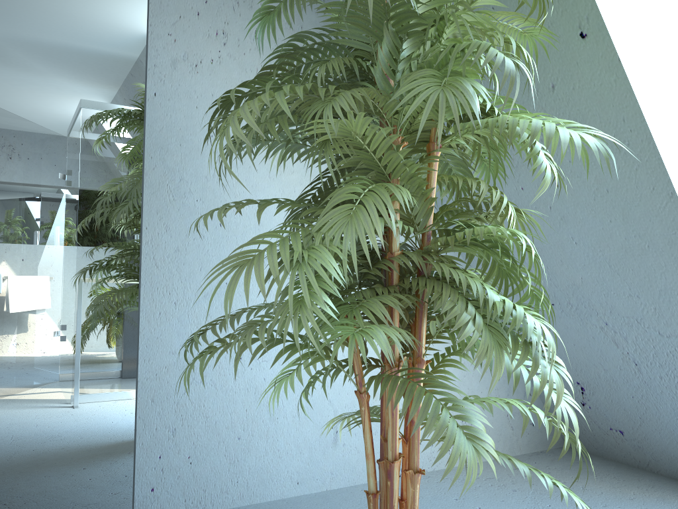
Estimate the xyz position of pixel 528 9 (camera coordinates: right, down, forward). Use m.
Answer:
(0.59, -0.76, 1.82)

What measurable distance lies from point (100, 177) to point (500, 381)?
2075mm

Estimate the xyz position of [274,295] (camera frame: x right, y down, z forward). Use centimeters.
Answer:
(-26, 17, 235)

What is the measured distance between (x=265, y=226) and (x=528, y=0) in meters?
1.22

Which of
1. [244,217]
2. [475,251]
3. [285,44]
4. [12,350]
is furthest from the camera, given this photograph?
[244,217]

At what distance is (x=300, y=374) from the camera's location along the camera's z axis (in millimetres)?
1611

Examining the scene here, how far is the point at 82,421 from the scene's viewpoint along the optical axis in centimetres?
201

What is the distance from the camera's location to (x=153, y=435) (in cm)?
210

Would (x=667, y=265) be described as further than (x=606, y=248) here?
No

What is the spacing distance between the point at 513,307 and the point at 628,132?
98 cm

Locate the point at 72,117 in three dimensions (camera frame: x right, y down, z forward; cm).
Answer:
(-92, -47, 202)

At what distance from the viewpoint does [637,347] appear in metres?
2.33

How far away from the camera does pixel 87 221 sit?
2.03 metres

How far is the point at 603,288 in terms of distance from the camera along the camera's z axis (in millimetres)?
2282

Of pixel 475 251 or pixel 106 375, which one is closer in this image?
pixel 475 251

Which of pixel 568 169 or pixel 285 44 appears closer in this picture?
pixel 285 44

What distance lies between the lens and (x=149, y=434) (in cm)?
210

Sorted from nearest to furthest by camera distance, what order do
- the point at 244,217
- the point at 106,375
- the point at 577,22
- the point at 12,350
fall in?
the point at 577,22
the point at 12,350
the point at 106,375
the point at 244,217

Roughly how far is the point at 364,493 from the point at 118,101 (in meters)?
1.80

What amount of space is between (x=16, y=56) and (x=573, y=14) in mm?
1769

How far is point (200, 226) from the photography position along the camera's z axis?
221 centimetres

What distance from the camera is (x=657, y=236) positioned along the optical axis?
1.96 meters

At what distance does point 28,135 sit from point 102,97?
28 centimetres
